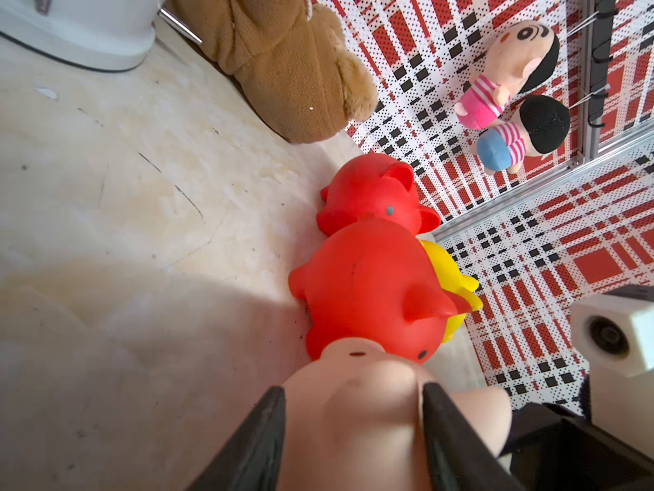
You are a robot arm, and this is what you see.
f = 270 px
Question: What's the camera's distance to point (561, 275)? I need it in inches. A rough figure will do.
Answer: 26 inches.

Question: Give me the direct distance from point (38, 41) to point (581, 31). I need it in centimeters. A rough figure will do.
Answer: 73 centimeters.

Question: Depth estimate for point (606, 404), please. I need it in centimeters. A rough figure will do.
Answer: 14 centimeters.

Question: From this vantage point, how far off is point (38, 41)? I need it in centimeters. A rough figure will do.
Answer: 15 centimeters.

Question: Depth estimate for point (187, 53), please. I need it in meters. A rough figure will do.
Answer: 0.25 meters.

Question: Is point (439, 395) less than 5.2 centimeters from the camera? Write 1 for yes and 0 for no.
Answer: 0

